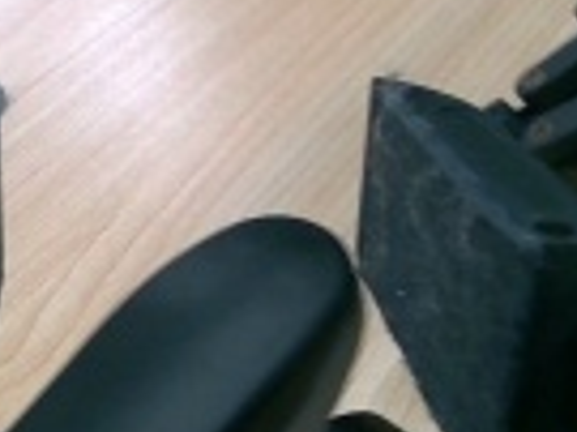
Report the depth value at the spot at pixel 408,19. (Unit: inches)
13.9 in.

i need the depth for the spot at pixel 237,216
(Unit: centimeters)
30.6 cm.

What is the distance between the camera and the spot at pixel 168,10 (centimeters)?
39.1 cm.

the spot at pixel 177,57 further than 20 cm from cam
Yes.

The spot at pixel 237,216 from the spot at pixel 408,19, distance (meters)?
0.105 m.

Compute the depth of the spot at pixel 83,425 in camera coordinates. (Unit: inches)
5.3 in.

